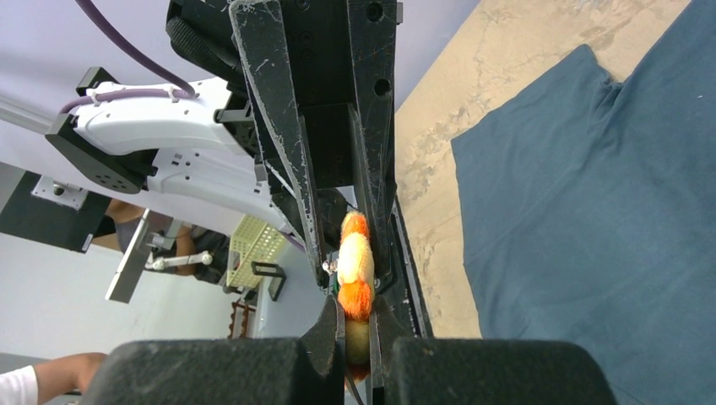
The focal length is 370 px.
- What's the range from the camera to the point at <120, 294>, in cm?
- 120.3cm from the camera.
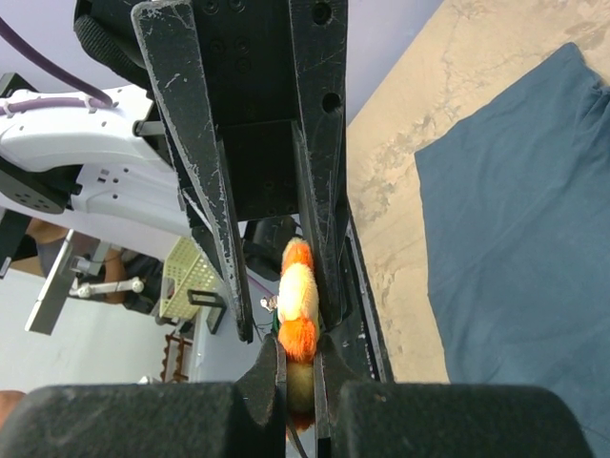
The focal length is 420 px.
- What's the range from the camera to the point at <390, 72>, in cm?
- 67.2cm from the camera.
